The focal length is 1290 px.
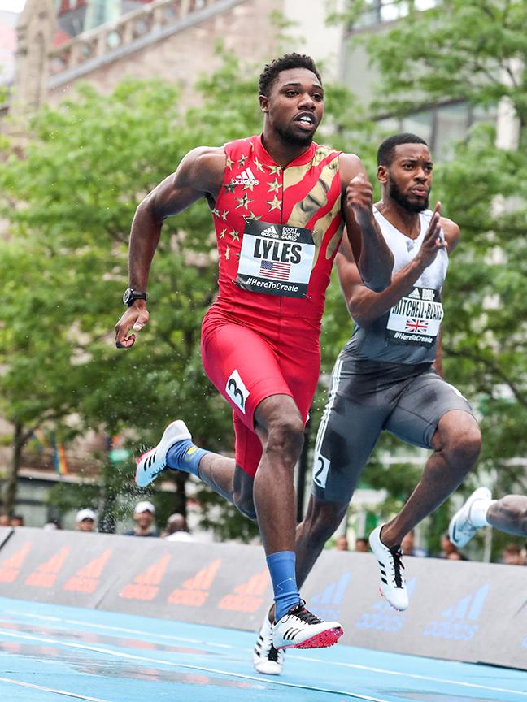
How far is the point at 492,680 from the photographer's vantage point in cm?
740

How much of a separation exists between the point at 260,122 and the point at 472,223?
6172 millimetres

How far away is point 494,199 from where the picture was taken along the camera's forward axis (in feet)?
65.9

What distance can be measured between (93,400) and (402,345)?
59.6 feet

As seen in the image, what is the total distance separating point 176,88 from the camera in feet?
88.3

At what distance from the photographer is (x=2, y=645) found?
653 cm

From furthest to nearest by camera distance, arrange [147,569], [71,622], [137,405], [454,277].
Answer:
[137,405] > [454,277] > [147,569] > [71,622]

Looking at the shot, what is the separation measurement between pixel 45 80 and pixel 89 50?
61.0 inches

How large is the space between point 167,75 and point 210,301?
13.3 m

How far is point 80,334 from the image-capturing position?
30250 mm

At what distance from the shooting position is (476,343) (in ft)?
68.1

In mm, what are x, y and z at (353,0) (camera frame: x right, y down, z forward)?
(1571, -6134, 22594)

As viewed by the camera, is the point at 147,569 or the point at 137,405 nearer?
the point at 147,569

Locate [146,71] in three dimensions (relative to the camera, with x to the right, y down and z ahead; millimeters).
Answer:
(-3248, -7797, 35969)

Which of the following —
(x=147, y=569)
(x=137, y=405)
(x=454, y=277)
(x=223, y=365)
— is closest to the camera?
(x=223, y=365)

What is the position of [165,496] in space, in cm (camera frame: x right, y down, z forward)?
(-193, 285, 2539)

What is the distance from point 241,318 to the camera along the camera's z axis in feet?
19.7

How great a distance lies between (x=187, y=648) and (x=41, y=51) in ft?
105

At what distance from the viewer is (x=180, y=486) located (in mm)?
24422

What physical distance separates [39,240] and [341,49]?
38.9 feet

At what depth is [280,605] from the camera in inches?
213

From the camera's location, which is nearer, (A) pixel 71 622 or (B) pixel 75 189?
(A) pixel 71 622
